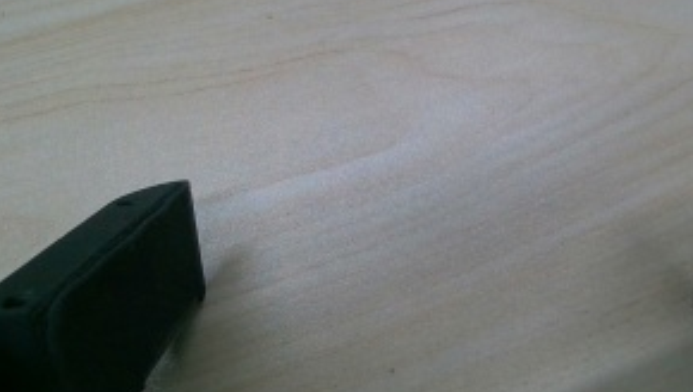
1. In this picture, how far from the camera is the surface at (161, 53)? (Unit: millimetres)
Approx. 130 millimetres
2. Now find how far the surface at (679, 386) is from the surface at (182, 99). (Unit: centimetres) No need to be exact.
Approx. 12 centimetres
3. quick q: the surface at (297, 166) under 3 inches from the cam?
No
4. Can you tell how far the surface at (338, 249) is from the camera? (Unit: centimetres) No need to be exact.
Approx. 11 centimetres
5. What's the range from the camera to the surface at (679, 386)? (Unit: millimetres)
Approx. 87 millimetres
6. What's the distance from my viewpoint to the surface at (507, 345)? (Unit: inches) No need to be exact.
Approx. 4 inches
